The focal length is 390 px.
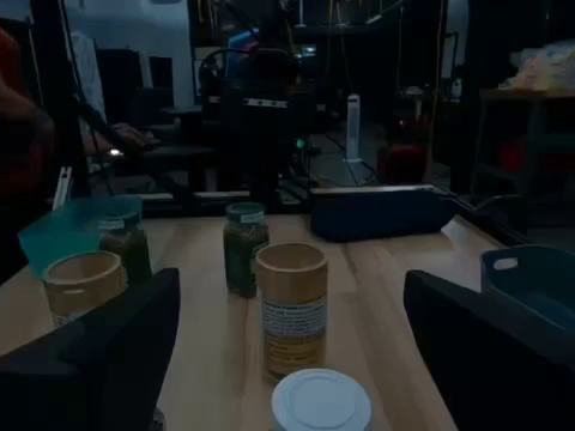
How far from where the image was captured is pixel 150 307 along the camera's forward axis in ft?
0.266

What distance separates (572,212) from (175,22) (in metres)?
5.136

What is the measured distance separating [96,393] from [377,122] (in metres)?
5.675

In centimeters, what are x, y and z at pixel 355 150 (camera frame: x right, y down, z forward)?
(87.3, -84.9, 516.8)

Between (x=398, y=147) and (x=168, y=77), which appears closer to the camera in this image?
(x=398, y=147)

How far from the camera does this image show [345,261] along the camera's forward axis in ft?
1.840

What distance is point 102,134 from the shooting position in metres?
0.691

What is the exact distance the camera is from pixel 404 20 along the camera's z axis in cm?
503.3

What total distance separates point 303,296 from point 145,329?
22.1 cm

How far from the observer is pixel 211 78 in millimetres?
557

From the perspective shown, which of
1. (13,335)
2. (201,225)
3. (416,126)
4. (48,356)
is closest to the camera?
(48,356)

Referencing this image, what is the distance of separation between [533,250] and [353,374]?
26.4 centimetres

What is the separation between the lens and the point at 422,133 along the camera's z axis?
17.039 ft

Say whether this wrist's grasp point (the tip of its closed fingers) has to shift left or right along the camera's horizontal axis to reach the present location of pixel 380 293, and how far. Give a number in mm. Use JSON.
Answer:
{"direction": "right", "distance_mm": 106}

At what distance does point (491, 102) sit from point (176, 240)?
10.497 ft

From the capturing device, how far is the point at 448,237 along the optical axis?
2.111 feet

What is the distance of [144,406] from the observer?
0.080 metres

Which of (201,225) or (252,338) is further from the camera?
(201,225)

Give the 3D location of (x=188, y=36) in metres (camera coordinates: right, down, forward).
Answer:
(-1.388, -2.510, 5.395)

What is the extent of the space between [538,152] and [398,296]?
9.534 feet

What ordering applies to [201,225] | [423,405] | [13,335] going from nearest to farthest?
[423,405], [13,335], [201,225]

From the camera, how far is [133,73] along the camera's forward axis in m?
5.465

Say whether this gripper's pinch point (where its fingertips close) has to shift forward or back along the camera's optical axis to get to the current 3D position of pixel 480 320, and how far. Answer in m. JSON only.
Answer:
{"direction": "back", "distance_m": 0.032}

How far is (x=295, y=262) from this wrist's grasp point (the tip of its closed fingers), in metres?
0.216

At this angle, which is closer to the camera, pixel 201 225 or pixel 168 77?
pixel 201 225

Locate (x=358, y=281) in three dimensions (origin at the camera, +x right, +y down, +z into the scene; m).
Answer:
(0.089, 0.084, 0.502)

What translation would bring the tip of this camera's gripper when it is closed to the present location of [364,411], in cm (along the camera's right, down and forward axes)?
(3.0, 6.6, 6.1)
